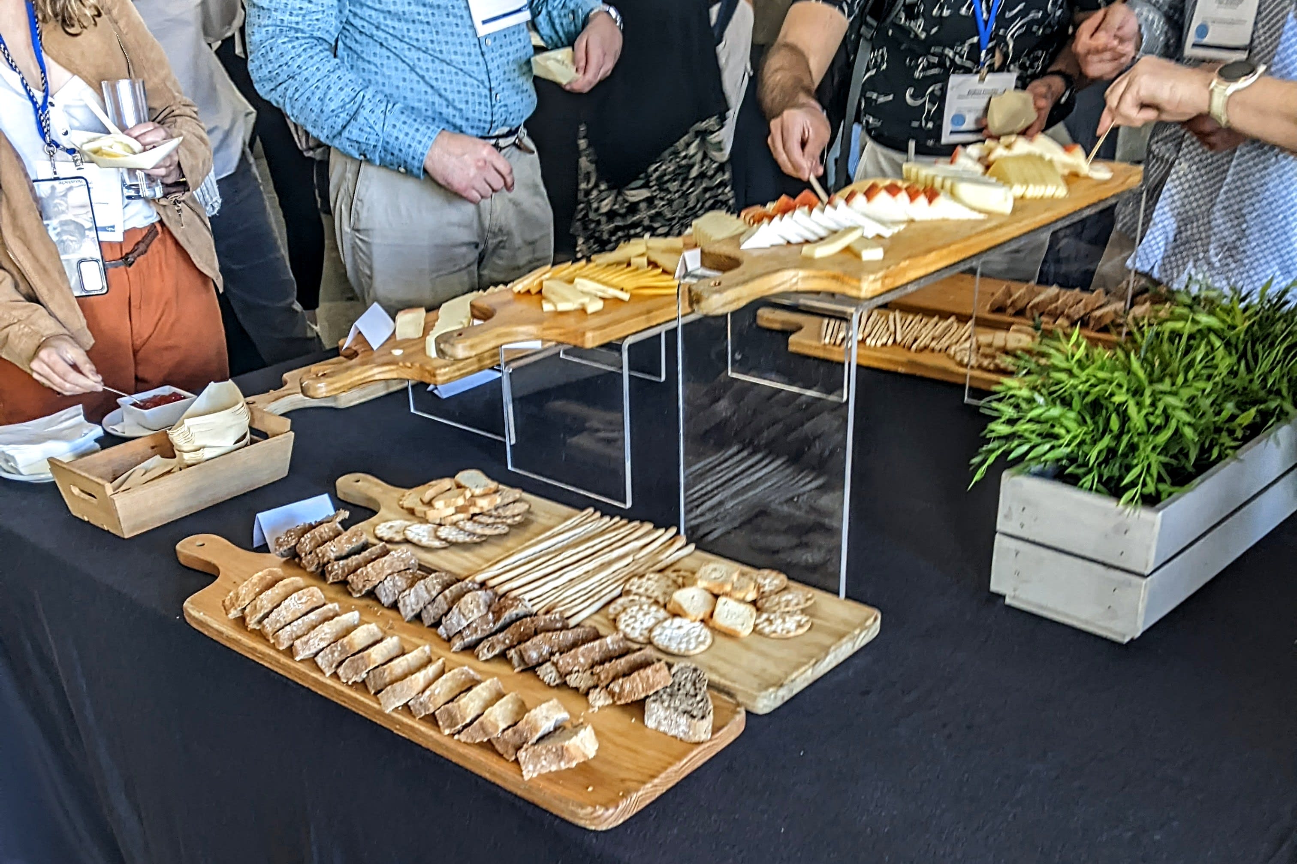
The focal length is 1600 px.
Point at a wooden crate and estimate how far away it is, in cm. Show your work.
Pixel: (176, 485)
Opposite edges: (65, 501), (291, 451)
Apparent size = sqrt((291 - 65)^2 + (501 - 451)^2) = 231 px
True size ≈ 26.2 cm
Distance = focal length * true size / apparent size = 1600 * 26.2 / 231 = 181.5 cm
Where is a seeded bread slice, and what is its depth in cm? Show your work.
Pixel: (632, 687)
Opposite edges: (590, 703), (669, 671)
Apparent size = sqrt((669 - 590)^2 + (703 - 671)^2) = 85 px
True size ≈ 7.6 cm
Distance = focal length * true size / apparent size = 1600 * 7.6 / 85 = 143.1 cm
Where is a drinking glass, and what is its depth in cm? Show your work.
Pixel: (125, 118)
Opposite edges: (122, 78), (144, 197)
Apparent size = sqrt((144 - 122)^2 + (197 - 78)^2) = 121 px
True size ≈ 15.5 cm
Distance = focal length * true size / apparent size = 1600 * 15.5 / 121 = 205.0 cm
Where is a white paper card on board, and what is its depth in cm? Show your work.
Pixel: (289, 518)
Opposite edges: (252, 535), (332, 499)
Apparent size = sqrt((332 - 252)^2 + (535 - 499)^2) = 88 px
True size ≈ 9.6 cm
Distance = focal length * true size / apparent size = 1600 * 9.6 / 88 = 174.5 cm
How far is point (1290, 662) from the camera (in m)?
1.471
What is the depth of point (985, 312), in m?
2.047
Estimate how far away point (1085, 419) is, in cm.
154.4
